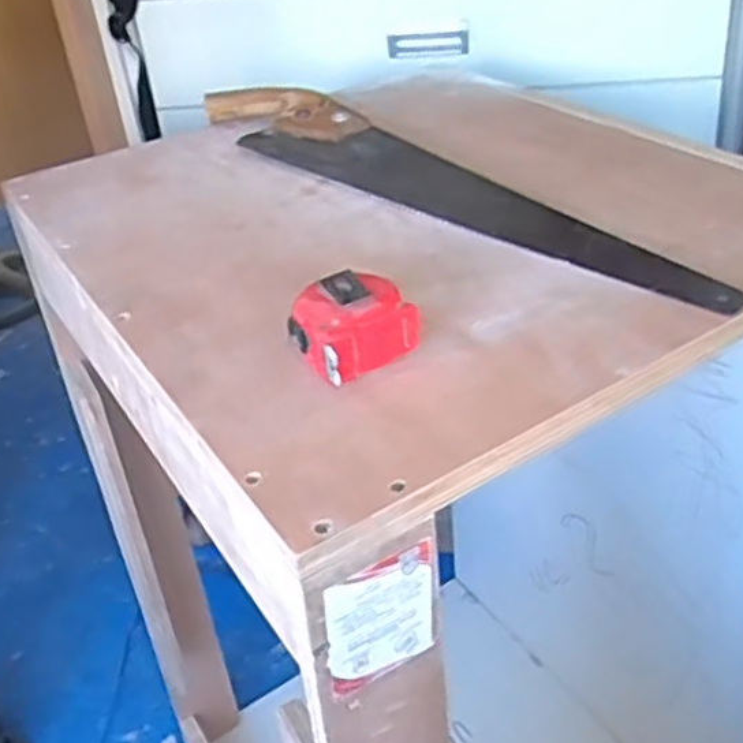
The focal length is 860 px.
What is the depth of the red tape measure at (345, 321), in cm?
49.3
